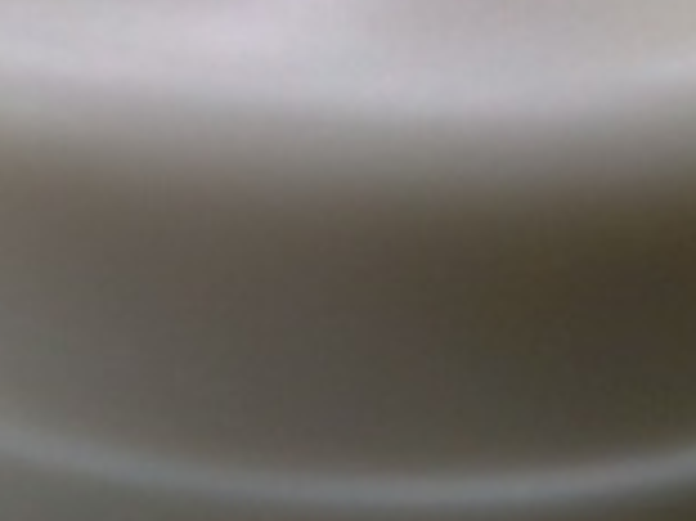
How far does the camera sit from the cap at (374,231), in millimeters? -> 50mm
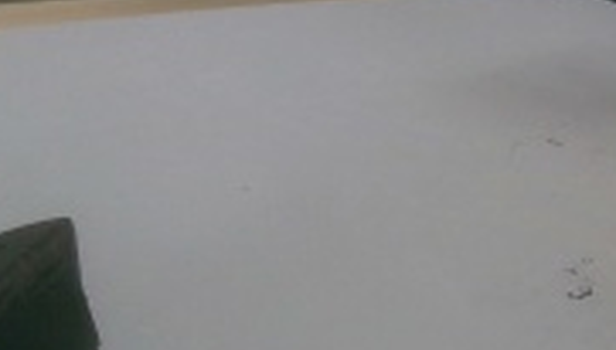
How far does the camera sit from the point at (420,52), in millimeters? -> 465mm
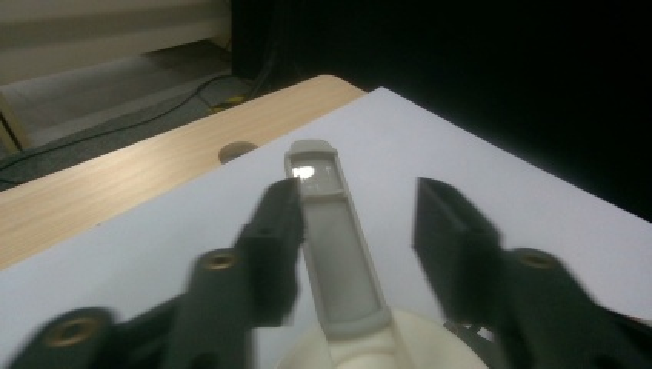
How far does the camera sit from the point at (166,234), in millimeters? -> 258mm
